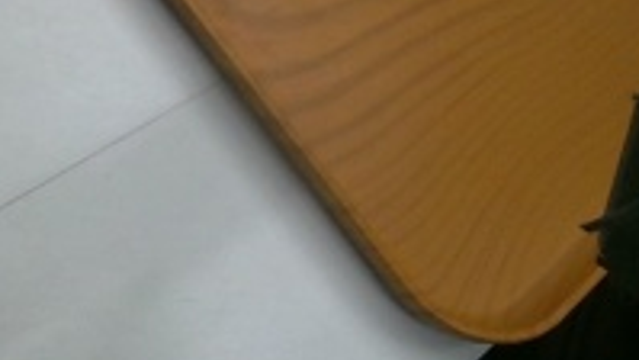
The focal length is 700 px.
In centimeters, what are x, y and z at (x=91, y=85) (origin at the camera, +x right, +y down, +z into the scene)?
(-6.4, -2.6, 18.8)

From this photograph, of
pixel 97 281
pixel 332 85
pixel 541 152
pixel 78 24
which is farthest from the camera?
pixel 541 152

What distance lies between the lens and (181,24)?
0.207m

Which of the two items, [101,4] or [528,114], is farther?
[528,114]

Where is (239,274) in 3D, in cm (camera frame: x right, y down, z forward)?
(-2.2, 2.5, 18.4)

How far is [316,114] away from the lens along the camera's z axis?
209 millimetres

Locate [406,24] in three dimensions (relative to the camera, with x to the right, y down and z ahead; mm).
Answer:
(27, -51, 237)

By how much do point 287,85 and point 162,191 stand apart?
0.169ft

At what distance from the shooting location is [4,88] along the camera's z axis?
17.7 cm

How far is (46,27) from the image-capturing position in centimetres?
18.9

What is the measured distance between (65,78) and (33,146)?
23 mm

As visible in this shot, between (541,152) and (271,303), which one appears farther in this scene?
(541,152)

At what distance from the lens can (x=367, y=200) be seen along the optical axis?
205 millimetres

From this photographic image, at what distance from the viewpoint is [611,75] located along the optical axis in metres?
0.265

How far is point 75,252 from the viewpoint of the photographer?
0.168m

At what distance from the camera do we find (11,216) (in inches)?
6.48

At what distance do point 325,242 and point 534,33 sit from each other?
0.384 feet

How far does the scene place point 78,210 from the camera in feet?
0.566

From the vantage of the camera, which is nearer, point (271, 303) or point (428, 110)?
point (271, 303)

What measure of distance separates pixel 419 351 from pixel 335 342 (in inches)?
0.97

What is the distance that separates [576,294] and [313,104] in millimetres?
92

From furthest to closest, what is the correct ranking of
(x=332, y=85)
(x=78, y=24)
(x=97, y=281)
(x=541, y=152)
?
(x=541, y=152) → (x=332, y=85) → (x=78, y=24) → (x=97, y=281)

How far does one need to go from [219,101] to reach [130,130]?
0.029 meters
